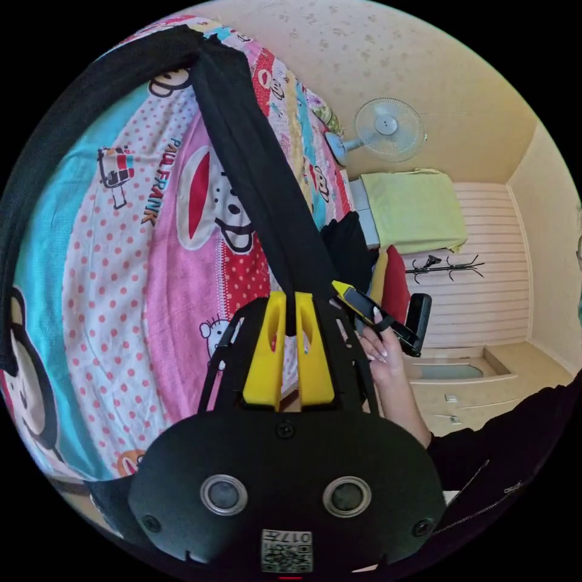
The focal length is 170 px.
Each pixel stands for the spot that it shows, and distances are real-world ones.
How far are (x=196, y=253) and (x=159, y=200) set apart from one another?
0.112m

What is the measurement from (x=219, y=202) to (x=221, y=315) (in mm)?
221

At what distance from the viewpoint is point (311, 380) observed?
0.069 m

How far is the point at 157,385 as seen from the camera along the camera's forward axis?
0.182 meters

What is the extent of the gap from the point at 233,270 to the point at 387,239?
6.790ft

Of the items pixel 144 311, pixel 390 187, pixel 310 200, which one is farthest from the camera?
pixel 390 187

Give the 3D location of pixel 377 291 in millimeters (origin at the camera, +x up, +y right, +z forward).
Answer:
(25, 376, 707)

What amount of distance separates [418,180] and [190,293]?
262.9 centimetres

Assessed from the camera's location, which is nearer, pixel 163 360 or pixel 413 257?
pixel 163 360

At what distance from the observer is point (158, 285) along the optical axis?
0.671ft

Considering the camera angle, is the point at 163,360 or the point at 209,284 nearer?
the point at 163,360

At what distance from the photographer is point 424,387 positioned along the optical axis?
1179 mm

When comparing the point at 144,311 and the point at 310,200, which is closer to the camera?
the point at 144,311

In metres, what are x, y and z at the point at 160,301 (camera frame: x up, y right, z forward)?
(-0.006, -0.193, 0.206)

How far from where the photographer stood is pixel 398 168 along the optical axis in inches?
61.06

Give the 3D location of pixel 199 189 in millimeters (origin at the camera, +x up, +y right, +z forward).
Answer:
(204, -177, 256)

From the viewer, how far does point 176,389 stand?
0.670 feet

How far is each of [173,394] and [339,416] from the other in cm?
27.0

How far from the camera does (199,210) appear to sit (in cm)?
26.2

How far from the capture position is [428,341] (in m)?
1.942

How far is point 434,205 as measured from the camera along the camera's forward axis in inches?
58.78

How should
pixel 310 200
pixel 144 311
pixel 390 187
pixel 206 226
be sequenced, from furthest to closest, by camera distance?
pixel 390 187 → pixel 310 200 → pixel 206 226 → pixel 144 311

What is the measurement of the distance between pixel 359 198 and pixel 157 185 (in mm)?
2280
